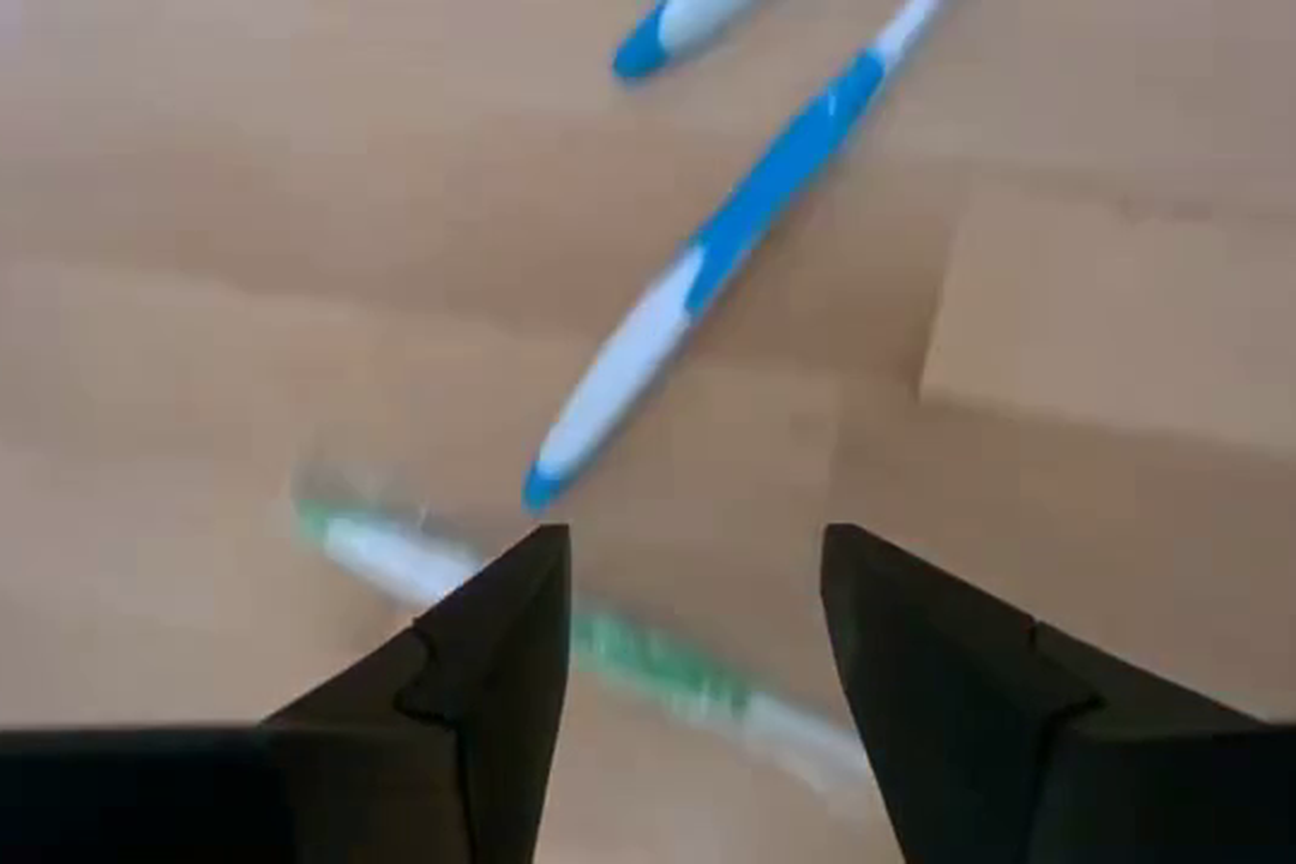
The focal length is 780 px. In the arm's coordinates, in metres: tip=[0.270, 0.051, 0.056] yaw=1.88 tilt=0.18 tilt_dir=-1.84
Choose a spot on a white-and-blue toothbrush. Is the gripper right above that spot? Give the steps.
White-and-blue toothbrush: pixel (680, 296)
Where the gripper would land: (726, 426)
Gap right in the picture ≈ -0.011 m
Gap up in the picture ≈ 0.030 m
Picture right, in the arm's axes = (cos(yaw), sin(yaw)) = (cos(1.88), sin(1.88)) = (-0.304, 0.953)
Picture up, in the arm's axes = (-sin(yaw), cos(yaw)) = (-0.953, -0.304)
Move = gap right × picture right + gap up × picture up = -0.011 × (-0.304, 0.953) + 0.030 × (-0.953, -0.304) = (-0.025, -0.020) m
New position = tip + move = (0.270, 0.051) + (-0.025, -0.020) = (0.245, 0.031) m
Length of the move = √((-0.025)² + (-0.020)²) = 0.032 m
Lined up (within 0.02 m)? 0.032 ≥ 0.02, so no
